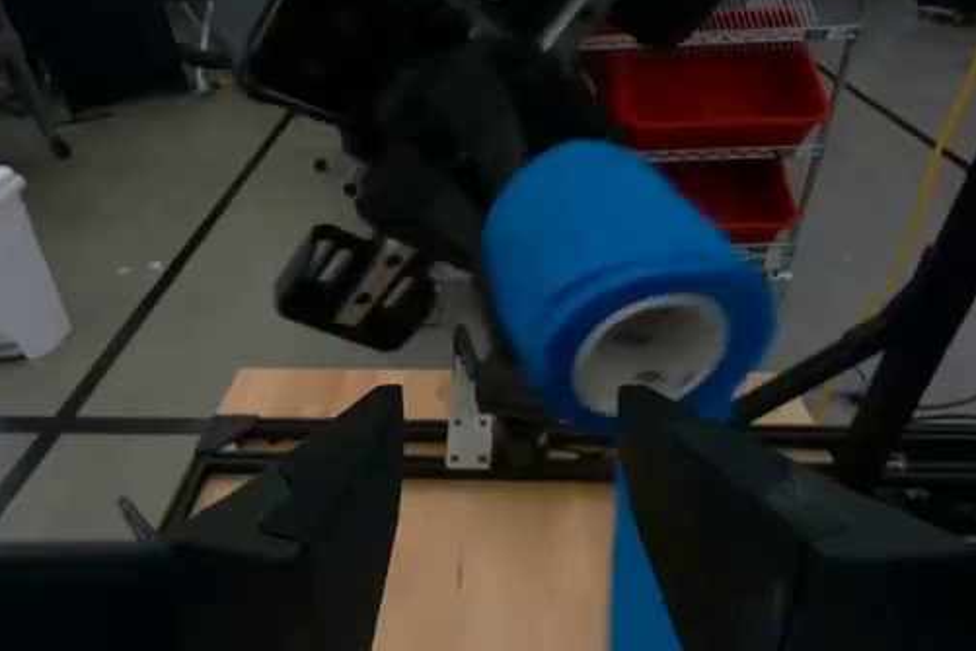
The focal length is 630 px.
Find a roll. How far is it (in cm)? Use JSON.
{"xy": [634, 303], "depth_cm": 11.2}
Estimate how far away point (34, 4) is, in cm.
344.9
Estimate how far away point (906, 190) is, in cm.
282.0
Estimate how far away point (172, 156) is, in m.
3.456
